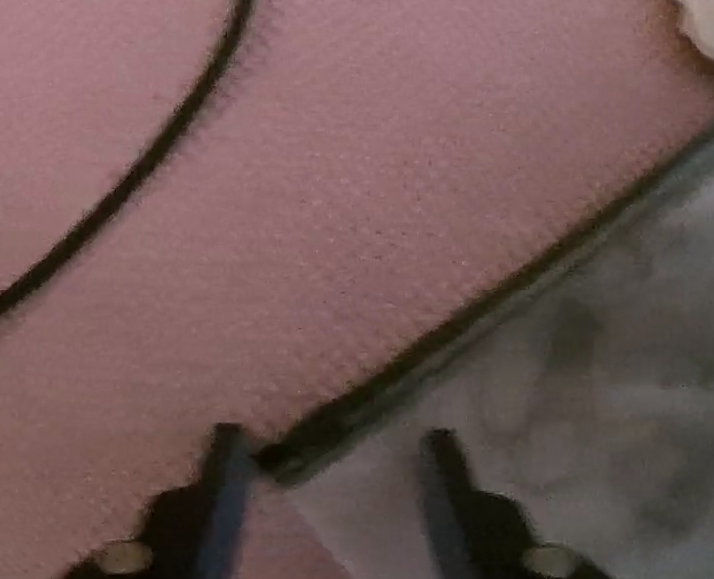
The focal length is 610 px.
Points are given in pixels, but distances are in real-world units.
The spot at pixel [414, 499] is how far from the spot at pixel [210, 249]? Round it. 0.07 m
Tell me how far into the scene the spot at pixel [144, 491] sits, measured from the camera. Round it. 0.13 m
I'd like the distance from the camera to the spot at pixel [424, 356]. Round it. 0.13 m
From this vantage point, how far off is the spot at pixel [628, 519]? Round it. 0.13 m
how far away is the spot at pixel [256, 153] from the camera in this shot
Round it. 0.13 m
What depth does the camera see the spot at pixel [341, 500] at? Round it. 0.13 m
